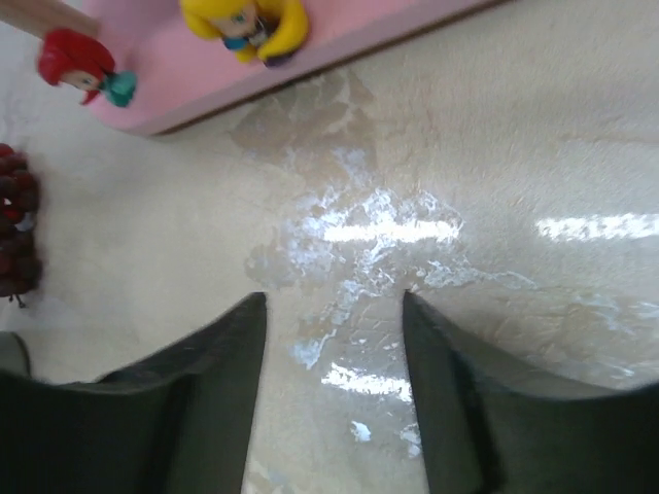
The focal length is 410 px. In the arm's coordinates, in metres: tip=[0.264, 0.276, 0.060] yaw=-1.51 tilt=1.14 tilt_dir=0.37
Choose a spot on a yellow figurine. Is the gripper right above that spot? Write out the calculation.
Yellow figurine: at (269, 30)
Spot straight below the gripper: (388, 306)
Error right in the picture ≈ -0.029 m
Error up in the picture ≈ 0.119 m
Picture right, in the arm's axes = (cos(yaw), sin(yaw)) = (cos(-1.51), sin(-1.51)) = (0.061, -0.998)
Picture up, in the arm's axes = (-sin(yaw), cos(yaw)) = (0.998, 0.061)
Move = error right × picture right + error up × picture up = -0.029 × (0.061, -0.998) + 0.119 × (0.998, 0.061) = (0.117, 0.036) m
Target = tip + move = (0.264, 0.276) + (0.117, 0.036) = (0.381, 0.312) m
Distance to move = √(0.117² + 0.036²) = 0.122 m
Lined up (within 0.02 m)? 0.122 ≥ 0.02, so no
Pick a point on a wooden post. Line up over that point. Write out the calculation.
Wooden post: at (35, 18)
Spot straight below the gripper: (388, 306)
Error right in the picture ≈ -0.215 m
Error up in the picture ≈ 0.191 m
Picture right, in the arm's axes = (cos(yaw), sin(yaw)) = (cos(-1.51), sin(-1.51)) = (0.061, -0.998)
Picture up, in the arm's axes = (-sin(yaw), cos(yaw)) = (0.998, 0.061)
Move = error right × picture right + error up × picture up = -0.215 × (0.061, -0.998) + 0.191 × (0.998, 0.061) = (0.178, 0.226) m
Target = tip + move = (0.264, 0.276) + (0.178, 0.226) = (0.442, 0.502) m
Distance to move = √(0.178² + 0.226²) = 0.288 m
Lined up before the move (within 0.02 m)? 0.288 ≥ 0.02, so no
